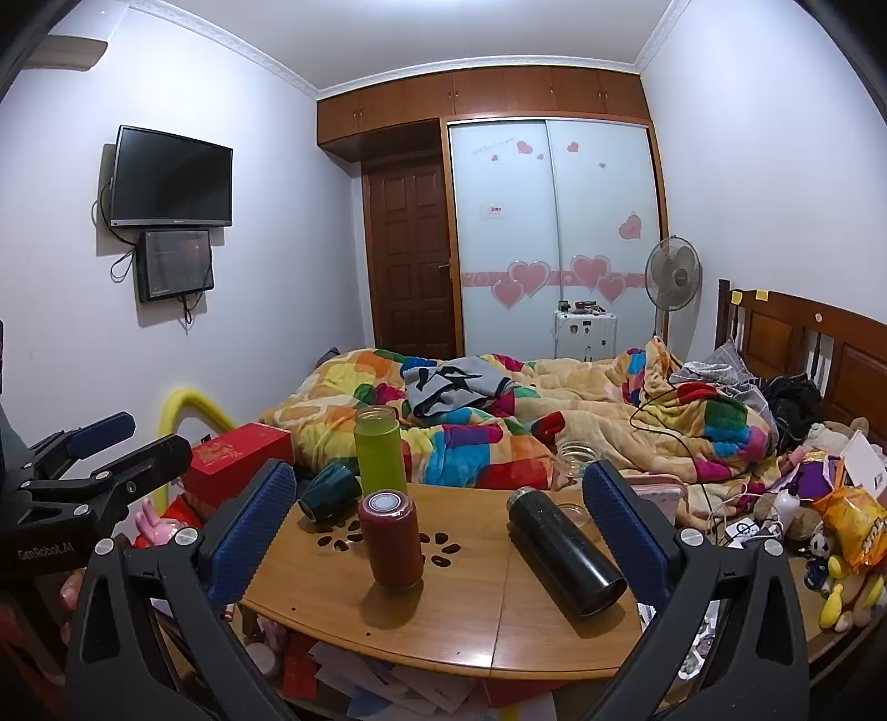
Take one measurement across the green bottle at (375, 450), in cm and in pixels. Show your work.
Real size ≈ 5.8 cm
Edge pixels: (357, 453), (401, 448)
Size in pixels = √((401 - 357)² + (453 - 448)²) = 44 px
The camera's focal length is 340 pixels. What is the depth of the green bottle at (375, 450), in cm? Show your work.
Distance from the camera = focal length × real size / size in pixels = 340 × 5.8 / 44 = 44.8 cm
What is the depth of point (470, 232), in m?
2.277
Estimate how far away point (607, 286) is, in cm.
212.6
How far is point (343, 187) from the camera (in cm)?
276.2
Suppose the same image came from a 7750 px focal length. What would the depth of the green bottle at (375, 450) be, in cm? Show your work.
Distance from the camera = focal length × real size / size in pixels = 7750 × 5.8 / 44 = 1021.6 cm
